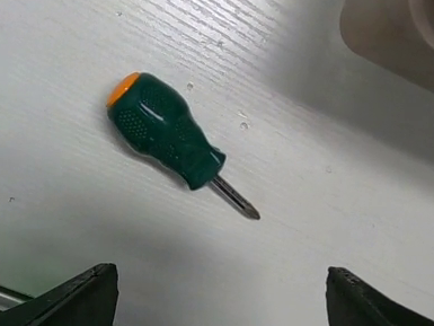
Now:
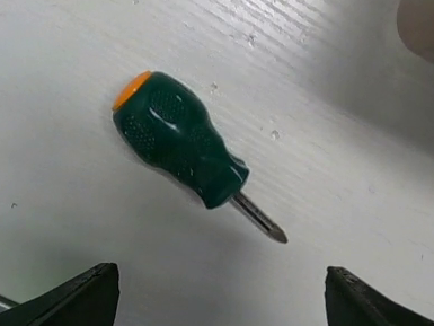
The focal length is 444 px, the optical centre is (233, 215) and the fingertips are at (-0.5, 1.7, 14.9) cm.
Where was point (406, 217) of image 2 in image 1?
[358, 192]
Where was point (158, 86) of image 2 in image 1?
[146, 85]
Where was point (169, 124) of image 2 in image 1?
[158, 117]
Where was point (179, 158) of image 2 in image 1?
[166, 146]
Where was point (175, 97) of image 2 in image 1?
[161, 94]
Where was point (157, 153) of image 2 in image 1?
[147, 143]
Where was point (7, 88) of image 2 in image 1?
[5, 91]
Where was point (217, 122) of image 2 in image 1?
[195, 115]
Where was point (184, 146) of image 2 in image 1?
[170, 135]
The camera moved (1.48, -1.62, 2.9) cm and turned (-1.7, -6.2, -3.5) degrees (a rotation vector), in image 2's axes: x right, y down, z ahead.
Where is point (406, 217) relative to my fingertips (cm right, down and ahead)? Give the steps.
Same point in image 1: (358, 192)
Lens distortion: small
Without the rotation = (358, 192) rotated by (1.7, 6.2, 3.5) degrees = (414, 187)
Disparity in y = 187 - 217 = -30 px
Pixels from centre = 187 - 215 = -28 px
Depth = (focal length * move down - pixels from centre * move ahead) / disparity = (444 * (-1.62) - (-28) * 2.9) / (-30) = (-719.28 - (-81.2)) / (-30) = -638.08 / (-30) = 21.3 cm
Right of the camera = (x - centre x) * depth / focal length = (406 - 233) * 21.3 / 444 = 8.3 cm
Down from the camera = (y - centre y) * depth / focal length = (217 - 215) * 21.3 / 444 = 0.1 cm
From the fingertips = (right, down, depth) - fingertips = (8.3, 0.1, 21.3) - (-0.5, 1.7, 14.9) = (8.8, -1.6, 6.4) cm
Between the fingers? no
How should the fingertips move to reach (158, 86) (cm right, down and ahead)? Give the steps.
Same point in image 1: (146, 85)
Lens distortion: small
Without the rotation = (146, 85) rotated by (1.7, 6.2, 3.5) degrees = (203, 69)
Disparity in x = 203 - 158 = 45 px
Pixels from centre = 203 - 233 = -30 px
Depth = (focal length * move right - pixels from centre * move ahead) / disparity = (444 * 1.48 - (-30) * 2.9) / 45 = (657.12 - (-87)) / 45 = 744.12 / 45 = 16.5 cm
Right of the camera = (x - centre x) * depth / focal length = (158 - 233) * 16.5 / 444 = -2.8 cm
Down from the camera = (y - centre y) * depth / focal length = (86 - 215) * 16.5 / 444 = -4.8 cm
From the fingertips = (right, down, depth) - fingertips = (-2.8, -4.8, 16.5) - (-0.5, 1.7, 14.9) = (-2.3, -6.5, 1.6) cm
Between the fingers? no
